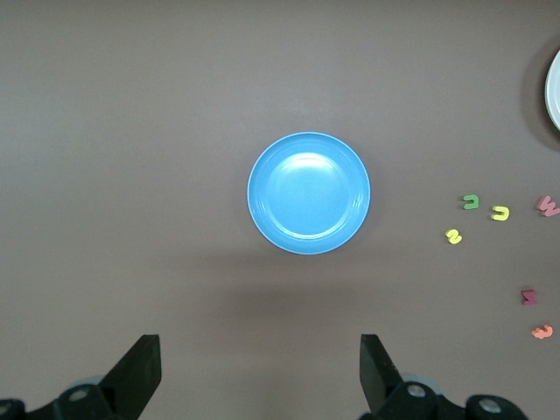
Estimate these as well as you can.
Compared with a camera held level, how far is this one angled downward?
~84 deg

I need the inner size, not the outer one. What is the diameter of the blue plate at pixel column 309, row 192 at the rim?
~7.2 in

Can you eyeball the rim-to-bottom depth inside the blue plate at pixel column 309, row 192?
~0.7 in

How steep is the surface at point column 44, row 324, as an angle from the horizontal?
~0 deg

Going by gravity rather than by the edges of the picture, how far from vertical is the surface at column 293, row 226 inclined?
~87 deg

